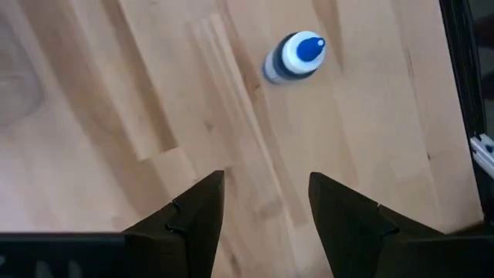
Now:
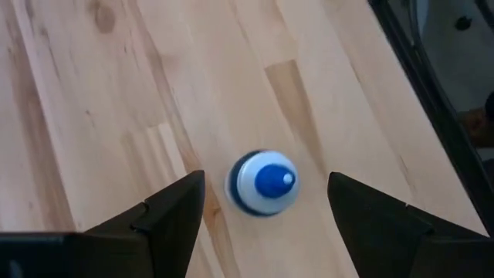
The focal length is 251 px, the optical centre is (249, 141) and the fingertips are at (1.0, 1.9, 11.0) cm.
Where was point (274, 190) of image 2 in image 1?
[310, 53]
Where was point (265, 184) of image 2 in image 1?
[304, 50]
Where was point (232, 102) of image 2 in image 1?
out of view
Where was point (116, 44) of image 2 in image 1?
out of view
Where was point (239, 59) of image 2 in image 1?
out of view
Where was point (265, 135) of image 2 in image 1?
[297, 22]
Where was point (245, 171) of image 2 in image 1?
[291, 43]
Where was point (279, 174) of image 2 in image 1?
[314, 41]
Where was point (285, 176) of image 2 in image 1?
[319, 41]
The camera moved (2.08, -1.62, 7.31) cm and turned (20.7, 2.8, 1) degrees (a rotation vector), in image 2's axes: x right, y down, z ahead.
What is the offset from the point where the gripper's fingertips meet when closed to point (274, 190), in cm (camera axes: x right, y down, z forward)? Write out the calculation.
Match in image 1: (310, 53)
Lens distortion: small
With the camera's turn undone = (310, 53) rotated by (-20.7, -2.8, -1) degrees = (293, 147)
Parallax in y = 147 - 190 = -43 px
Pixels from centre = 147 - 141 = 6 px
Depth = (focal length * move down - pixels from centre * move ahead) / parallax = (251 * (-1.62) - 6 * 7.31) / (-43) = (-406.62 - 43.86) / (-43) = -450.48 / (-43) = 10.5 cm
Right of the camera = (x - centre x) * depth / focal length = (274 - 249) * 10.5 / 251 = 1.0 cm
Down from the camera = (y - centre y) * depth / focal length = (190 - 141) * 10.5 / 251 = 2.0 cm
Offset = (right, down, depth) - fingertips = (1.0, 2.0, 10.5) - (1.0, 1.9, 11.0) = (0.0, 0.1, -0.5) cm
If I closed now, would that point be between the fingertips? yes
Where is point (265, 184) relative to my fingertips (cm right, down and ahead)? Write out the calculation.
Match in image 1: (304, 50)
Lens distortion: small
With the camera's turn undone = (304, 50) rotated by (-20.7, -2.8, -1) degrees = (288, 144)
Parallax in y = 144 - 184 = -40 px
Pixels from centre = 144 - 141 = 3 px
Depth = (focal length * move down - pixels from centre * move ahead) / parallax = (251 * (-1.62) - 3 * 7.31) / (-40) = (-406.62 - 21.93) / (-40) = -428.55 / (-40) = 10.7 cm
Right of the camera = (x - centre x) * depth / focal length = (265 - 249) * 10.7 / 251 = 0.7 cm
Down from the camera = (y - centre y) * depth / focal length = (184 - 141) * 10.7 / 251 = 1.8 cm
Offset = (right, down, depth) - fingertips = (0.7, 1.8, 10.7) - (1.0, 1.9, 11.0) = (-0.3, -0.1, -0.3) cm
If I closed now, would that point be between the fingertips? yes
